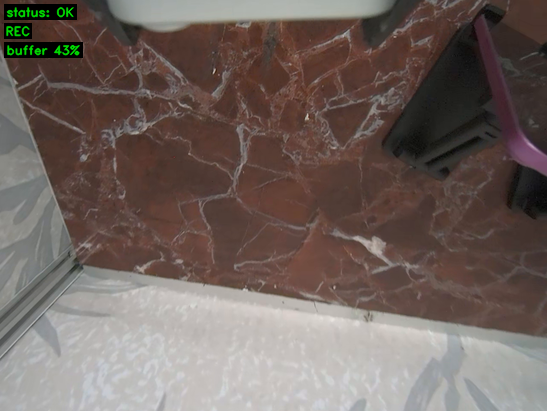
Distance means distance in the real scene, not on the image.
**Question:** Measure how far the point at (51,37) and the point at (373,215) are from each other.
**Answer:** 0.391 m

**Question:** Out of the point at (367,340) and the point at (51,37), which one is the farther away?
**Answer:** the point at (367,340)

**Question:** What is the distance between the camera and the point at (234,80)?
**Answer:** 0.284 m

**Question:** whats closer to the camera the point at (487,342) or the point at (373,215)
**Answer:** the point at (373,215)

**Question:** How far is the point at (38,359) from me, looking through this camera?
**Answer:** 0.370 m

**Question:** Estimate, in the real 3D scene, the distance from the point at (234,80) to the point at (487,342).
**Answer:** 0.466 m

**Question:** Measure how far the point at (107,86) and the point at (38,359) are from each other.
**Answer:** 0.345 m

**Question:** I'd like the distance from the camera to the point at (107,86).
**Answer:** 0.304 m

